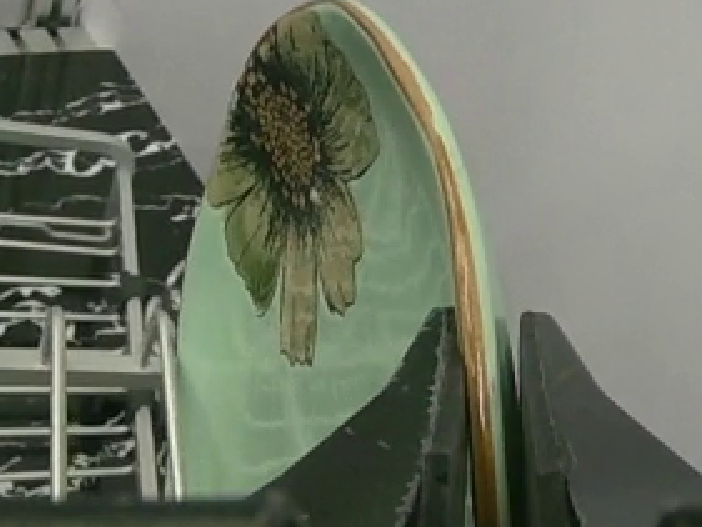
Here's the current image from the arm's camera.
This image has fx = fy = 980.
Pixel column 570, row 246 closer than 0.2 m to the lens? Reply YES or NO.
NO
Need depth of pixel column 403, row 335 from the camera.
Maybe 19.9 cm.
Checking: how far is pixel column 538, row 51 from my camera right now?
Depth: 43.3 cm.
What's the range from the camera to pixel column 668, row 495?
Maybe 7.8 cm.
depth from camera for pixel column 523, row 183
Close to 45.9 cm.
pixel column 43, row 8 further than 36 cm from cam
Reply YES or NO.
YES
